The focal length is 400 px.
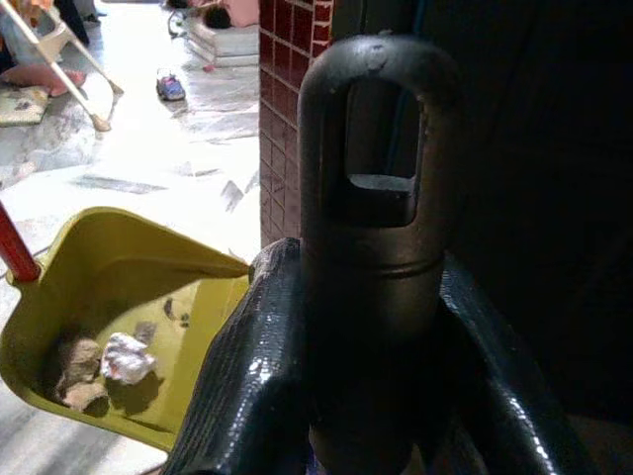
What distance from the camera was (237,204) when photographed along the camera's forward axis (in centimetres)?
142.2

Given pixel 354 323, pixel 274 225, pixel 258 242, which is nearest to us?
pixel 354 323

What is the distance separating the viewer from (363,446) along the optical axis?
75mm

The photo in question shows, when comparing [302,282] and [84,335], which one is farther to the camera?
[84,335]

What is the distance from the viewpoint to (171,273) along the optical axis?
615 millimetres

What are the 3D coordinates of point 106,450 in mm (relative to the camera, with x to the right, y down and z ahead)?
(-394, 403, 747)

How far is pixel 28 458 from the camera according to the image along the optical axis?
0.729 m

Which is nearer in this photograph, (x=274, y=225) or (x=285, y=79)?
(x=285, y=79)

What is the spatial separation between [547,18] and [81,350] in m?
0.638

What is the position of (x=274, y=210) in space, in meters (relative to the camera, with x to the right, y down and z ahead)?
(-0.079, -0.043, 0.733)

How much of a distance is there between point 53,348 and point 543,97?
648mm

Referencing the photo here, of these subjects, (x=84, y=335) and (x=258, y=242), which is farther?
(x=258, y=242)

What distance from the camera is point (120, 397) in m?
0.485

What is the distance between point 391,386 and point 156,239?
1.898ft

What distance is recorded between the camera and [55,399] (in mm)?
447

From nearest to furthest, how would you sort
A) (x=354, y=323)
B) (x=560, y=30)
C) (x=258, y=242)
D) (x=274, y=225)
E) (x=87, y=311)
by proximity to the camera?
(x=354, y=323)
(x=560, y=30)
(x=87, y=311)
(x=274, y=225)
(x=258, y=242)

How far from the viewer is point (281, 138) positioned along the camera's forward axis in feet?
2.009

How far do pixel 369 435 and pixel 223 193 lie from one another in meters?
1.450

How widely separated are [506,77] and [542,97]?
0.049m

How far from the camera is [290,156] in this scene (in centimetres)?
60.3

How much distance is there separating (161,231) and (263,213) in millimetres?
233

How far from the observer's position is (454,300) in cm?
6.5

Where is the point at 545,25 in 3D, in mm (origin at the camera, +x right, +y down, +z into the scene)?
(233, -214, 411)
